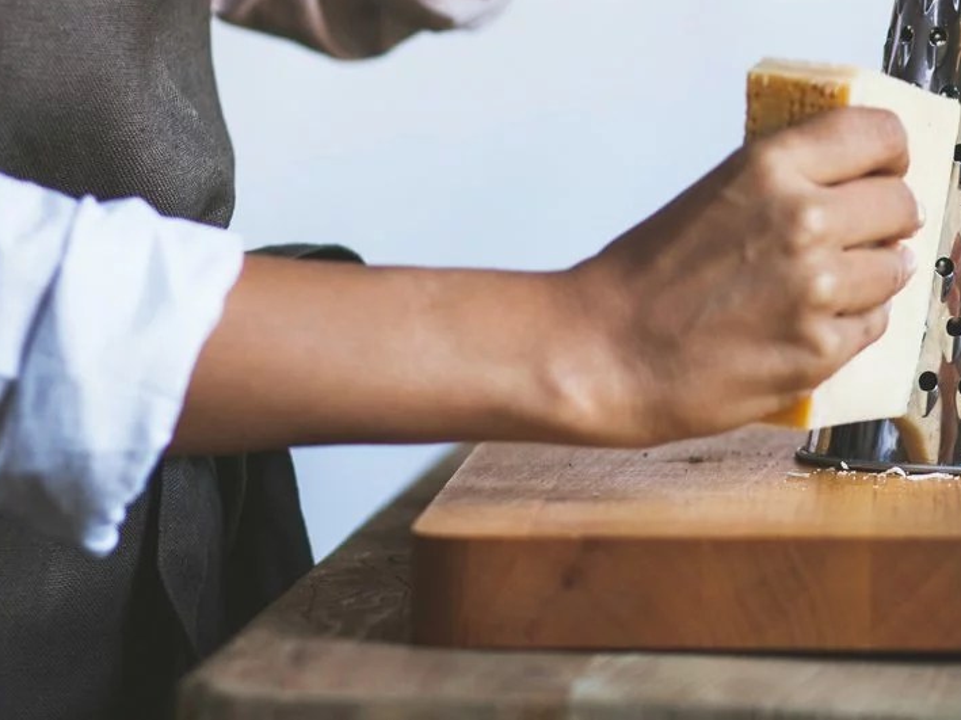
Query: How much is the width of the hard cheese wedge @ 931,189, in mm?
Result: I'd estimate 67 mm.
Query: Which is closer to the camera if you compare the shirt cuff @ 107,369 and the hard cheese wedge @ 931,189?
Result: Closer: the shirt cuff
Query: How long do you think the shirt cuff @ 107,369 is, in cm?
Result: I'd say 9.4 cm.
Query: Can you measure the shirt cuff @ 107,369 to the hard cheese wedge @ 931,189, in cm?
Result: About 27.9 cm.
